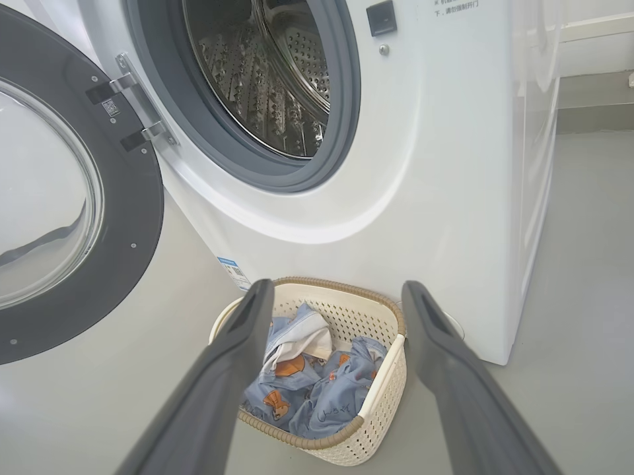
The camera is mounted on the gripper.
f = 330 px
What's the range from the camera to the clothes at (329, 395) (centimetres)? 40.3
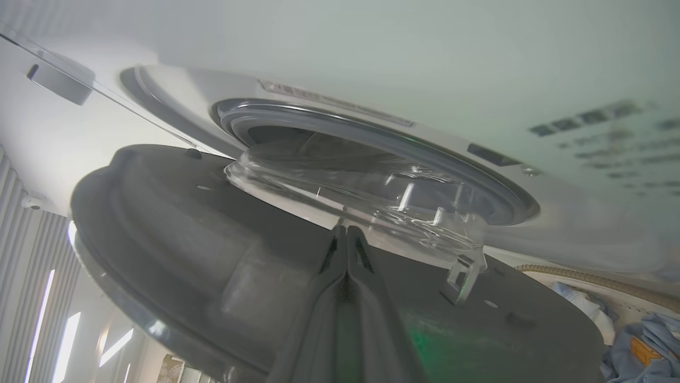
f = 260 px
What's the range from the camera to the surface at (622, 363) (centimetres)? 31.3
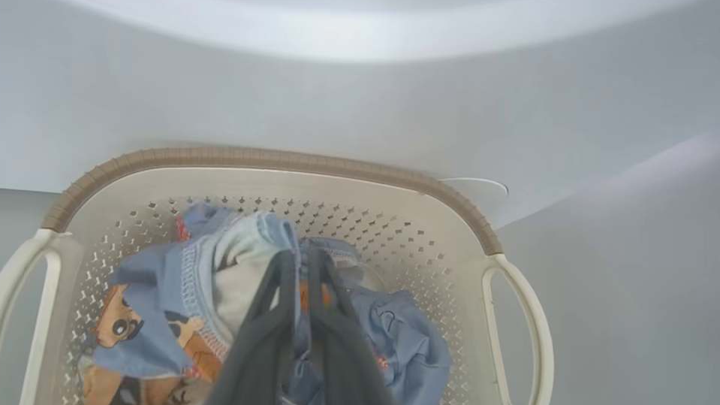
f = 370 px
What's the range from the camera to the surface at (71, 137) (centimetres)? 22.6
